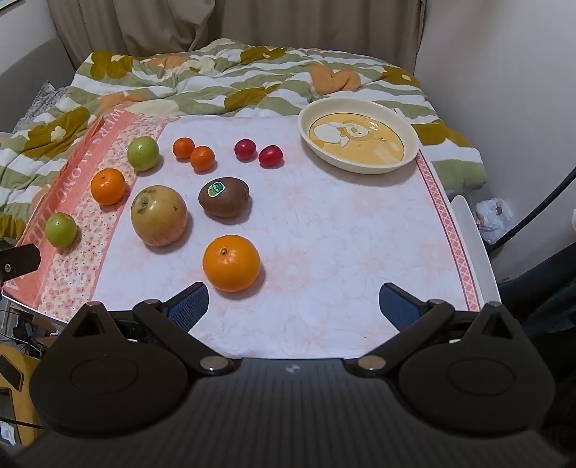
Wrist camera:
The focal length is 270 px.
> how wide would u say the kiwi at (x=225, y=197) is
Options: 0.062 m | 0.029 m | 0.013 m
0.062 m
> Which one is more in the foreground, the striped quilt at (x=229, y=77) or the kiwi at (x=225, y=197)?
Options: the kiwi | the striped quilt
the kiwi
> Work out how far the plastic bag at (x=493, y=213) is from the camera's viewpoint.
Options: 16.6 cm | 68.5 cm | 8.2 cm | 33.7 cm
68.5 cm
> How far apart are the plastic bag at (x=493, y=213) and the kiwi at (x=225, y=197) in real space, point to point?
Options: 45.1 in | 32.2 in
32.2 in
